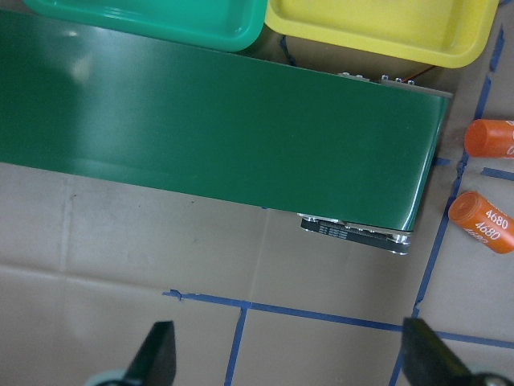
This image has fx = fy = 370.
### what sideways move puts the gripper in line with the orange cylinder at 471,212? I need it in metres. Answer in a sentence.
The arm's lateral step to align the jaws with the orange cylinder at 471,212 is 0.247 m to the right.

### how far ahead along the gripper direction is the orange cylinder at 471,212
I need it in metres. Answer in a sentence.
The forward distance from the fingertips along the tool axis to the orange cylinder at 471,212 is 0.293 m.

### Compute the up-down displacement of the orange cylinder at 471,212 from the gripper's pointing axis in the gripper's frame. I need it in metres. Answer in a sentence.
Relative to where the jaws point in the wrist view, the orange cylinder at 471,212 is 0.007 m up.

